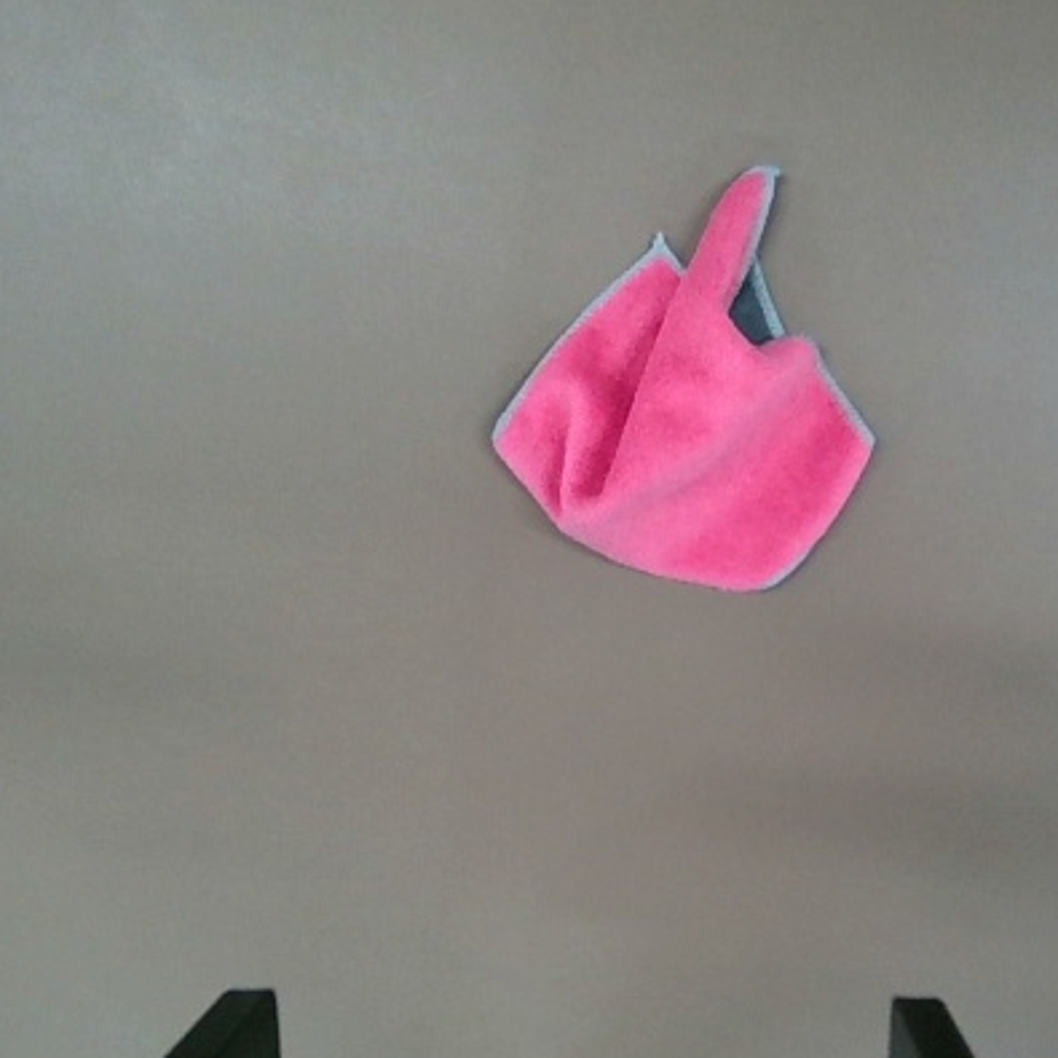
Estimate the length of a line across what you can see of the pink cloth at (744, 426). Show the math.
Real span ≈ 16.9 cm
Opposite edges: (609, 291), (835, 516)
Span in pixels = √((835 - 609)² + (516 - 291)²) = 319 px
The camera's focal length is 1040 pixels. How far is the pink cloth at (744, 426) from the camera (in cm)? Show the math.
Depth = focal length × real span / span in pixels = 1040 × 16.9 / 319 = 55.1 cm
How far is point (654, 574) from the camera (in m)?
0.582
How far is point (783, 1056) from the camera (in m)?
0.671
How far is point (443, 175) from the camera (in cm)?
52.2
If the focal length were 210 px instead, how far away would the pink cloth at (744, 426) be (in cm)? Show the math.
Depth = focal length × real span / span in pixels = 210 × 16.9 / 319 = 11.1 cm
